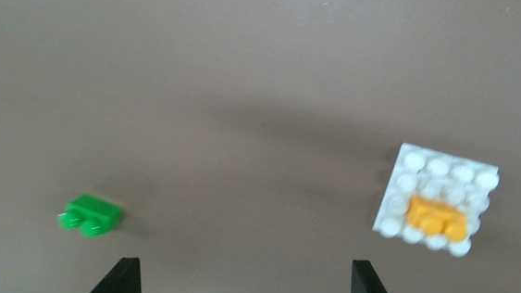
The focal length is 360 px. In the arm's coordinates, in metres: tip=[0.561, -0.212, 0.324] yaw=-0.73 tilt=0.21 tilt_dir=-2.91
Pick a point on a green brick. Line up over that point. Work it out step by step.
Green brick: at (90, 216)
Spot straight below the gripper: (292, 114)
Gap right in the picture ≈ -0.283 m
Gap up in the picture ≈ -0.138 m
Picture right, in the arm's axes = (cos(yaw), sin(yaw)) = (cos(-0.73), sin(-0.73)) = (0.745, -0.667)
Picture up, in the arm's axes = (-sin(yaw), cos(yaw)) = (0.667, 0.745)
Move = gap right × picture right + gap up × picture up = -0.283 × (0.745, -0.667) + (-0.138) × (0.667, 0.745) = (-0.303, 0.086) m
Goal = tip + move = (0.561, -0.212) + (-0.303, 0.086) = (0.258, -0.126) m
Distance to move = √((-0.303)² + 0.086²) = 0.315 m
Already lined up (within 0.02 m)? 0.315 ≥ 0.02, so no
